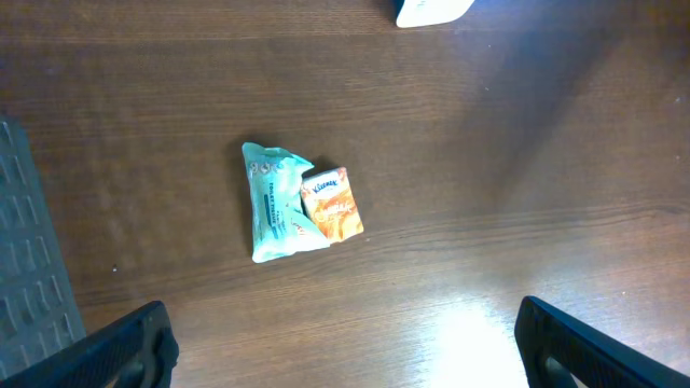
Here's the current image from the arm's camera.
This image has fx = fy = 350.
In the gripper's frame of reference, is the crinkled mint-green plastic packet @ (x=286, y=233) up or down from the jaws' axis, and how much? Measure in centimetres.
Down 11.9cm

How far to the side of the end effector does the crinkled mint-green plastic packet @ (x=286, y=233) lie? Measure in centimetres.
Left 6.1cm

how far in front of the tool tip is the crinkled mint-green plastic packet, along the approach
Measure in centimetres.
23.1cm

